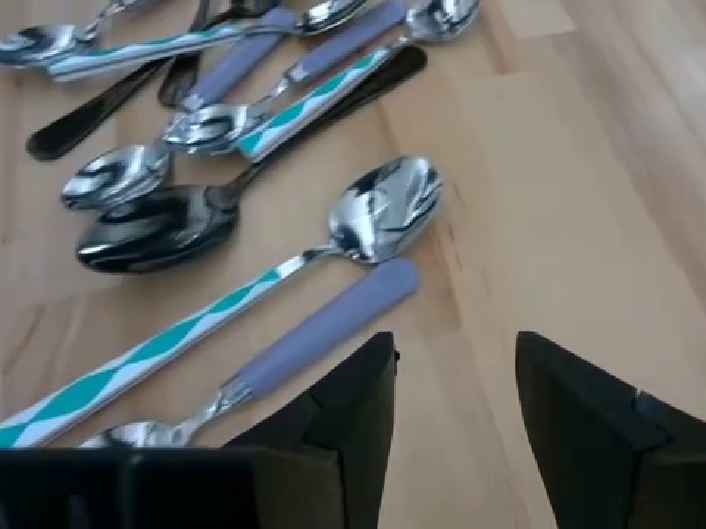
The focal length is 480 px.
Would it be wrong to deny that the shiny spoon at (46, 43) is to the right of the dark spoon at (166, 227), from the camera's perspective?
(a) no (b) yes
a
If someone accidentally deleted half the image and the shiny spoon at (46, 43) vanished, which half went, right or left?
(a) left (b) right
a
